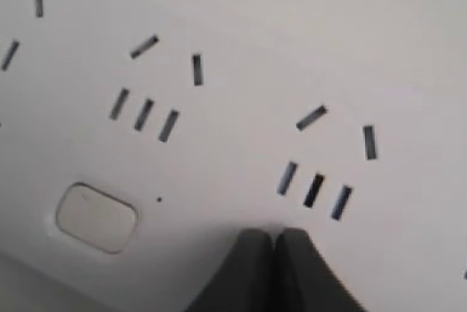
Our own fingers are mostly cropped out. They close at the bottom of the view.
The scene depth at the strip seen at (288, 179) is 12.6cm.
For the fingers to point right at the strip seen at (288, 179), the wrist-cam view says move up.
To line the gripper up with the strip seen at (288, 179), it needs to move 0.3cm right.
